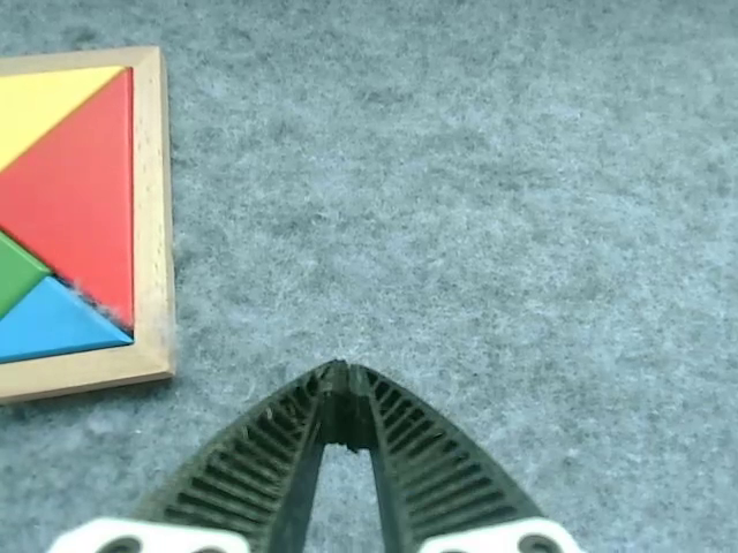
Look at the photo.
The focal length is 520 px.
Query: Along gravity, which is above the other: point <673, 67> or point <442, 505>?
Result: Point <442, 505>
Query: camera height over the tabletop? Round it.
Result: 16 cm
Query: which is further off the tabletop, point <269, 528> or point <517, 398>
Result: Point <269, 528>
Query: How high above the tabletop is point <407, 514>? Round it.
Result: 7 cm
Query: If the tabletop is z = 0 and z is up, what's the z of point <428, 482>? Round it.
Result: 6 cm
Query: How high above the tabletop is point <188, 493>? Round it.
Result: 7 cm
